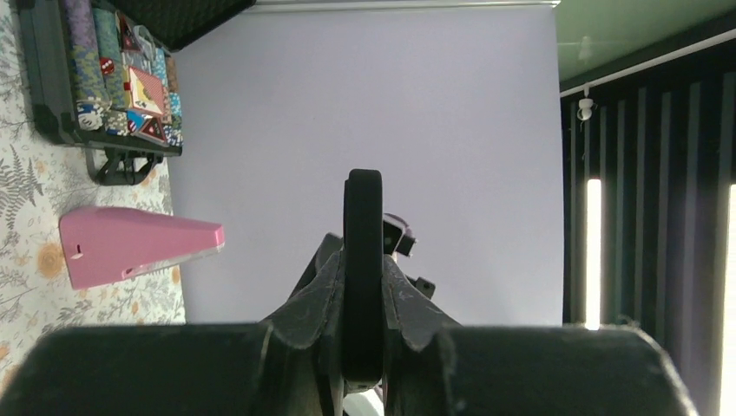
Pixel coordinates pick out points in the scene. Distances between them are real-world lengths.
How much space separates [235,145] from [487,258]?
26.34 inches

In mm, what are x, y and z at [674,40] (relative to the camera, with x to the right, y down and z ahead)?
(1412, -796, 1709)

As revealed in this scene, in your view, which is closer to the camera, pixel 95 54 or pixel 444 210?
pixel 95 54

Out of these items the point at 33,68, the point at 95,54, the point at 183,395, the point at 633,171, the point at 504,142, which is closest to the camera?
the point at 183,395

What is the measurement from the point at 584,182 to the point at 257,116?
2.468 m

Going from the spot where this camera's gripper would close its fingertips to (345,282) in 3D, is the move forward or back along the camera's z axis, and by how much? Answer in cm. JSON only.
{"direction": "back", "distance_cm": 4.1}

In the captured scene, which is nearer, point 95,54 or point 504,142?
point 95,54

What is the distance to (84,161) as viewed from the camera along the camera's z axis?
55.9cm

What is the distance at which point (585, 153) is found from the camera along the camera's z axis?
258.2 centimetres

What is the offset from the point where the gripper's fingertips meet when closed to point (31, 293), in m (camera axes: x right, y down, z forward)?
(-0.408, 0.080, 0.299)

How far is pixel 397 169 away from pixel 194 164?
1.560 feet

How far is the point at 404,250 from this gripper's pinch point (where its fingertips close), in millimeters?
277

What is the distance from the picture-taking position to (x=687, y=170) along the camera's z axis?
185.7 centimetres

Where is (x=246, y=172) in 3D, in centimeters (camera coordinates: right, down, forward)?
(-29.0, -9.2, 87.9)

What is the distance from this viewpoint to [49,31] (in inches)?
18.01

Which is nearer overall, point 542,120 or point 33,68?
point 33,68

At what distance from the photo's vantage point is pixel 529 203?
3.029 feet

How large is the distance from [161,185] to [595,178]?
260.9 cm

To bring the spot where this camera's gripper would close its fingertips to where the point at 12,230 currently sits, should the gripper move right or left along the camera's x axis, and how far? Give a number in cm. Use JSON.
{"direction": "left", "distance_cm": 41.2}

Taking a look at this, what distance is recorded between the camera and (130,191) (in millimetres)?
681

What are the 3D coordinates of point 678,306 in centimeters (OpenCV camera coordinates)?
(163.1, 50.0, 195.1)

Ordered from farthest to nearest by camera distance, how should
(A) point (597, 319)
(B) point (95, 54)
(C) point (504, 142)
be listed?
(A) point (597, 319) > (C) point (504, 142) > (B) point (95, 54)

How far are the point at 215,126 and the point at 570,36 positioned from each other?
1899 mm

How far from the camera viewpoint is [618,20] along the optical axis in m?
1.665

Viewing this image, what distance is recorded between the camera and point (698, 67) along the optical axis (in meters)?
1.760

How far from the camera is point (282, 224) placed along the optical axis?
35.29 inches

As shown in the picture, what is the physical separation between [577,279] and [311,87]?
262.7 cm
